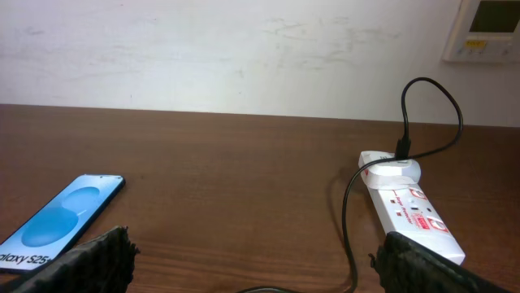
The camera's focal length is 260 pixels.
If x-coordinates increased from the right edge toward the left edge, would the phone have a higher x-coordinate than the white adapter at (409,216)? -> Yes.
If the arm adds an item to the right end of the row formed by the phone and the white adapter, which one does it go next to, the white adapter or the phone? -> The white adapter.
